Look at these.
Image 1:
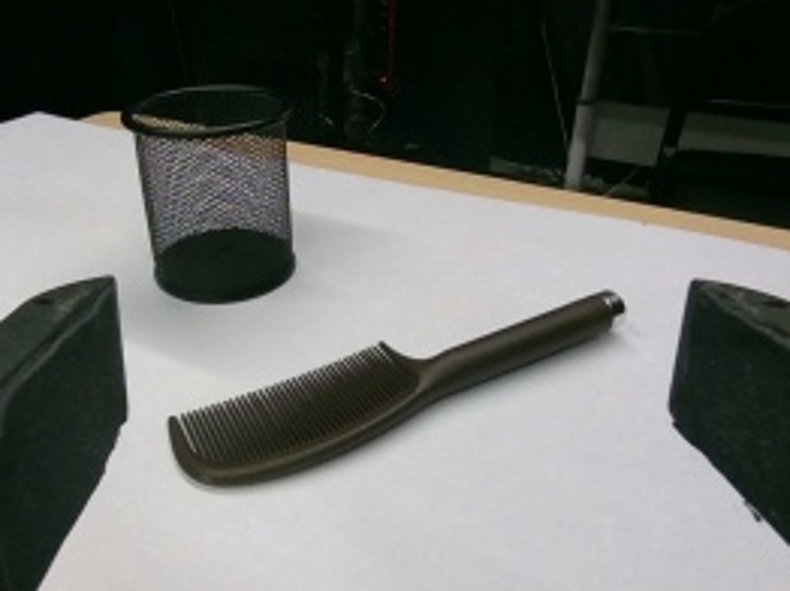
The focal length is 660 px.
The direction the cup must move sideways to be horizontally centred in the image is right.
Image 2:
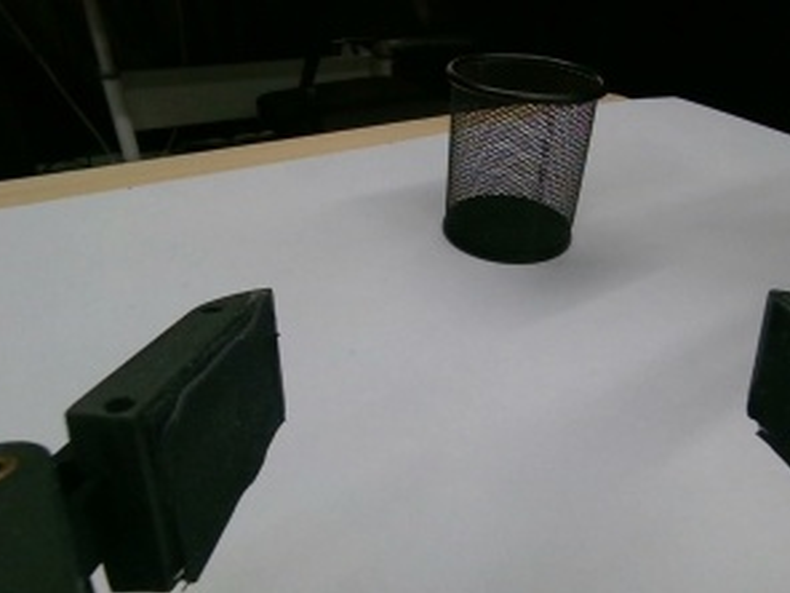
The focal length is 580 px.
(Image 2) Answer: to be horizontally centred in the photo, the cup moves left.
